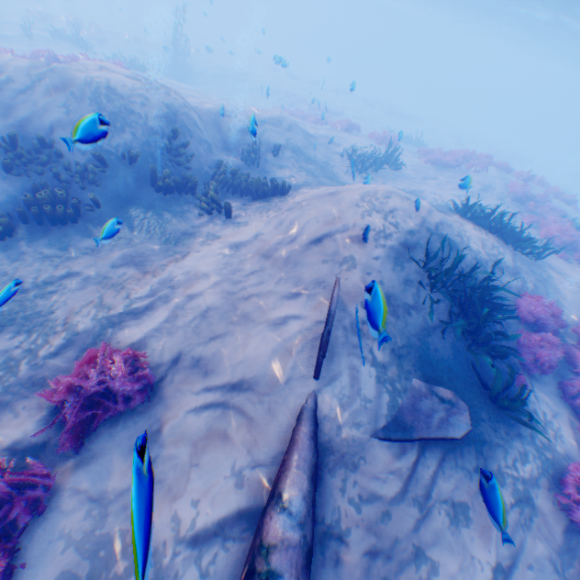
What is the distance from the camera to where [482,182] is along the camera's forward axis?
17676mm

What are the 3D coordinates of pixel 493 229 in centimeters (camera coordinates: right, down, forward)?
(695, -206, 1003)

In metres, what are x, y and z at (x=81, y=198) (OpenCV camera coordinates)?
(-5.57, -2.44, 7.84)

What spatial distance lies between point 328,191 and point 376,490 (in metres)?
7.46

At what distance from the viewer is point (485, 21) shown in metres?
41.5

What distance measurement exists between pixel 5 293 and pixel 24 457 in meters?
2.39

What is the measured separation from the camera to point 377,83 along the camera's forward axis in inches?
2857

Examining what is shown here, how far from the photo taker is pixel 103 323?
18.2 feet

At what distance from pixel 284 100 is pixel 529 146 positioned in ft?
191

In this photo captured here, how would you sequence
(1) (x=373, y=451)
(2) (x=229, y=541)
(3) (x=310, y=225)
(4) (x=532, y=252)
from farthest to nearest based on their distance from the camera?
(4) (x=532, y=252)
(3) (x=310, y=225)
(1) (x=373, y=451)
(2) (x=229, y=541)

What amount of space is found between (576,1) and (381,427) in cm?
3736

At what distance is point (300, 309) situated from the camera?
5.79 metres

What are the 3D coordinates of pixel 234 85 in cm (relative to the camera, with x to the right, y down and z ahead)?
(-610, -2250, 3227)

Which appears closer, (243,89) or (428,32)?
(243,89)

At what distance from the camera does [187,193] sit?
8.95 m

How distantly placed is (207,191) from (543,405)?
9.85 meters

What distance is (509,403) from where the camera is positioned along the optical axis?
5459 millimetres

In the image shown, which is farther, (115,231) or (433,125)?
(433,125)

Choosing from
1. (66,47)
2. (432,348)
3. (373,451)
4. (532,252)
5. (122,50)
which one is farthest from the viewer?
(122,50)

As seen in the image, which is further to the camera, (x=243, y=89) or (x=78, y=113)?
(x=243, y=89)

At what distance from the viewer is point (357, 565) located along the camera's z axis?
4064mm

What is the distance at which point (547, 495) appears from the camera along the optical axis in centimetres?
512

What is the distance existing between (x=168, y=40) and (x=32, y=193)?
121ft
